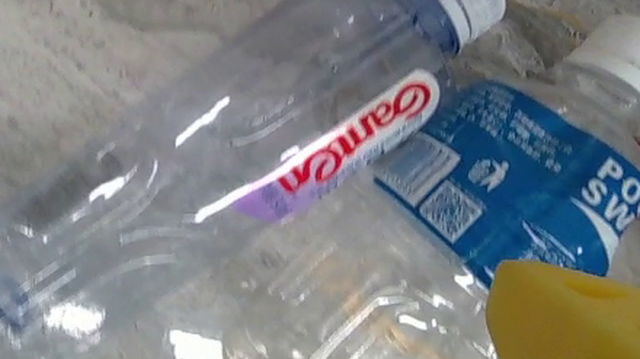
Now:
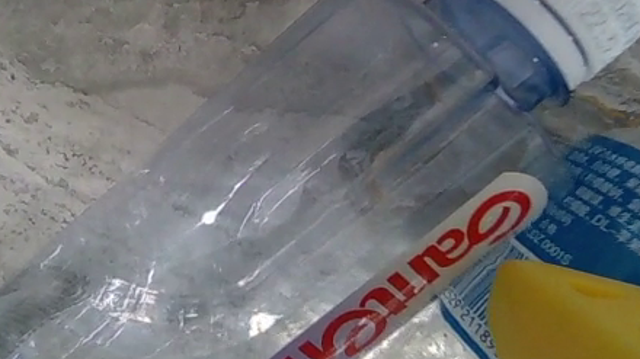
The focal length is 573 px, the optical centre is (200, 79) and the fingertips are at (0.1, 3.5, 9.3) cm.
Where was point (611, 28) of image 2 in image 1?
[483, 5]
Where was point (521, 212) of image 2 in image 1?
[425, 99]
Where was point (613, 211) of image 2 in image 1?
[479, 111]
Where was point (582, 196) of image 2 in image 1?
[464, 106]
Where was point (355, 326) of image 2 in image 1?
[323, 160]
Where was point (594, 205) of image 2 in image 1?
[469, 110]
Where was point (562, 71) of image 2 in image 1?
[456, 29]
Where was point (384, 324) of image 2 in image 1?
[340, 163]
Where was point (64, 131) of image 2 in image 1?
[122, 56]
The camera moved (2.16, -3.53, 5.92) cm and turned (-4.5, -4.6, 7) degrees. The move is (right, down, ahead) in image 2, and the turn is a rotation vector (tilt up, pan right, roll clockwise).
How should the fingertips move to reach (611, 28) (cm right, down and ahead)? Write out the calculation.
Match in image 1: (483, 5)
Lens distortion: small
Without the rotation = (483, 5) rotated by (4.5, 4.6, -7) degrees = (533, -85)
Disparity in y = -85 − 28 = -113 px
Pixels from centre = -85 − 79 = -164 px
Depth = (focal length × move down − pixels from centre × move ahead) ÷ disparity = (573 × (-3.53) − (-164) × 5.92) ÷ (-113) = (-2022.69 − (-970.88)) ÷ (-113) = -1051.81 ÷ (-113) = 9.3 cm
Right of the camera = (x − centre x) × depth ÷ focal length = (611 − 200) × 9.3 ÷ 573 = 6.7 cm
Down from the camera = (y − centre y) × depth ÷ focal length = (28 − 79) × 9.3 ÷ 573 = -0.8 cm
Offset = (right, down, depth) − fingertips = (6.7, -0.8, 9.3) − (0.1, 3.5, 9.3) = (6.6, -4.3, 0.0) cm
Would closing now pinch that exact spot? no
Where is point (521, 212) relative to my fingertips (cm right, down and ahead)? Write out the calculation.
Match in image 1: (425, 99)
Lens distortion: small
Without the rotation = (425, 99) rotated by (4.5, 4.6, -7) degrees = (478, 22)
Disparity in y = 22 − 212 = -190 px
Pixels from centre = 22 − 79 = -57 px
Depth = (focal length × move down − pixels from centre × move ahead) ÷ disparity = (573 × (-3.53) − (-57) × 5.92) ÷ (-190) = (-2022.69 − (-337.44)) ÷ (-190) = -1685.25 ÷ (-190) = 8.9 cm
Right of the camera = (x − centre x) × depth ÷ focal length = (521 − 200) × 8.9 ÷ 573 = 5.0 cm
Down from the camera = (y − centre y) × depth ÷ focal length = (212 − 79) × 8.9 ÷ 573 = 2.1 cm
Offset = (right, down, depth) − fingertips = (5.0, 2.1, 8.9) − (0.1, 3.5, 9.3) = (4.9, -1.4, -0.4) cm
Would closing now pinch that exact spot? maybe
